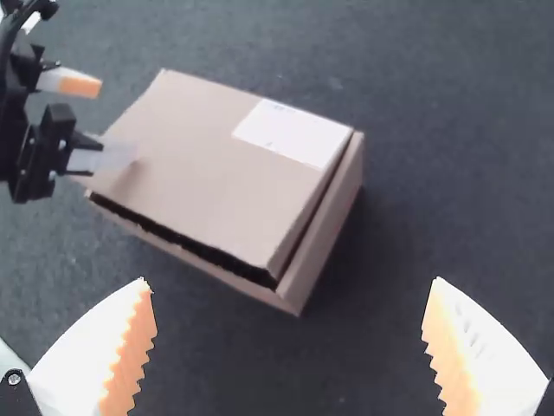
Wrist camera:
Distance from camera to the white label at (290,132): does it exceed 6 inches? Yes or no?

yes

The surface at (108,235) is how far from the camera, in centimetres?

The surface at (108,235) sits about 42.4 centimetres away.

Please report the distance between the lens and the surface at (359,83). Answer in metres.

It's roughly 0.447 metres from the lens.

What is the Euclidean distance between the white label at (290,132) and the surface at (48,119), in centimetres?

Around 16.6 centimetres.

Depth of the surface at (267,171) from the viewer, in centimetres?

About 31.4 centimetres from the camera.

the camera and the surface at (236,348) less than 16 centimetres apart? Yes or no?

no

